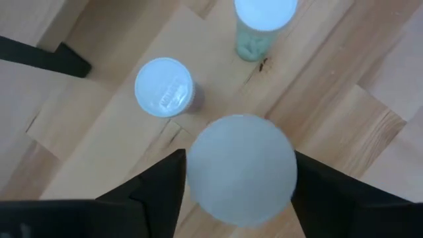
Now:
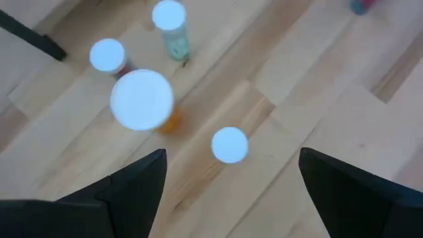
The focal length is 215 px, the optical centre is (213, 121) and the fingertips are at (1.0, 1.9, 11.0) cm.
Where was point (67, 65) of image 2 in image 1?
[94, 81]
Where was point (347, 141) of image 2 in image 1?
out of view
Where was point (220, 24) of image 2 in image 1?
out of view
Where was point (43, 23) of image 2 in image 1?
[49, 34]
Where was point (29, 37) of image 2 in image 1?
[34, 59]
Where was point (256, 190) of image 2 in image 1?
out of view
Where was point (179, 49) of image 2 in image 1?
[255, 46]
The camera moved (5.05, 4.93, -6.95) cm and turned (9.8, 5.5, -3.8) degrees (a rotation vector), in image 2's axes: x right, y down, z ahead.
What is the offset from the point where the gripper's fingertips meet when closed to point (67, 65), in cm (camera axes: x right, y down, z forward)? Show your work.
Match in image 1: (94, 81)
Lens distortion: small
Corrected for the turn = (94, 81) rotated by (-9.8, -5.5, 3.8) degrees = (70, 108)
Disparity in y = 108 - 65 = 43 px
Pixels from centre = 108 - 121 = -13 px
Depth = (focal length · move down - pixels from centre · move ahead) / disparity = (215 · 4.93 - (-13) · (-6.95)) / 43 = (1059.95 - 90.35) / 43 = 969.6 / 43 = 22.5 cm
Right of the camera ≈ -15.5 cm
Down from the camera ≈ -5.9 cm
From the fingertips = (right, down, depth) - fingertips = (-15.5, -5.9, 22.5) - (1.0, 1.9, 11.0) = (-16.5, -7.8, 11.5) cm
Is that point where the fingertips would close? no
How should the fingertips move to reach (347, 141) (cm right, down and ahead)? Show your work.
Match in image 1: out of view, so can't triangulate
Depth ≈ 21.7 cm
Right of the camera ≈ 13.7 cm
Down from the camera ≈ 2.0 cm
From the fingertips = (right, down, depth) - fingertips = (13.7, 2.0, 21.7) - (1.0, 1.9, 11.0) = (12.7, 0.1, 10.7) cm
Is that point where the fingertips would close? no
